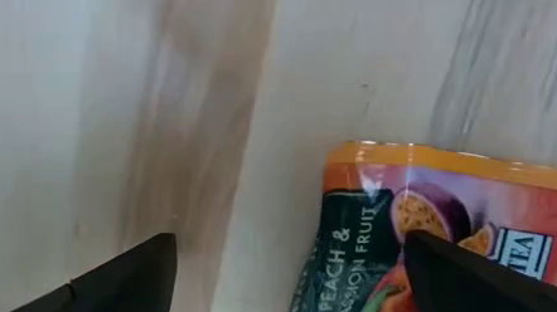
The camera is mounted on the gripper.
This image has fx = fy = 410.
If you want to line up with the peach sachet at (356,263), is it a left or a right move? right
